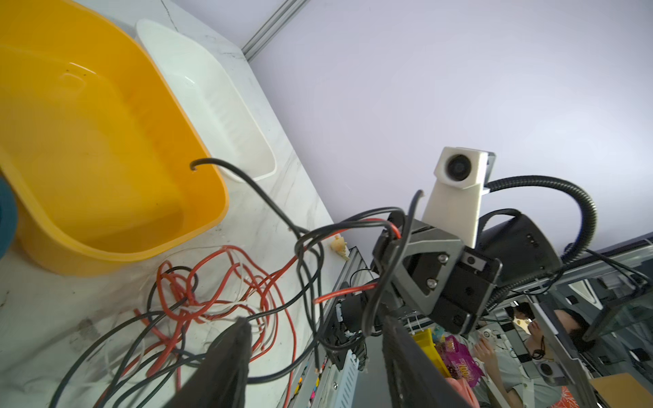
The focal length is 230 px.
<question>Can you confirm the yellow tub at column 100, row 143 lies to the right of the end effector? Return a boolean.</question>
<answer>False</answer>
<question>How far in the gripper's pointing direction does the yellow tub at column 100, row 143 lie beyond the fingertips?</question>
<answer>The yellow tub at column 100, row 143 is 18.6 centimetres ahead.</answer>
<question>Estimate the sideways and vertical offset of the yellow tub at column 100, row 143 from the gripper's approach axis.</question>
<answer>Move 23.2 centimetres to the left and 2.9 centimetres up.</answer>
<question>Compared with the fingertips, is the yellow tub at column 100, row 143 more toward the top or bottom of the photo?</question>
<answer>The yellow tub at column 100, row 143 is nearer the top of the photo than the fingertips.</answer>
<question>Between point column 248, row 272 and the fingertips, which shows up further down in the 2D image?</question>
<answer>The fingertips are further down in the 2D image.</answer>
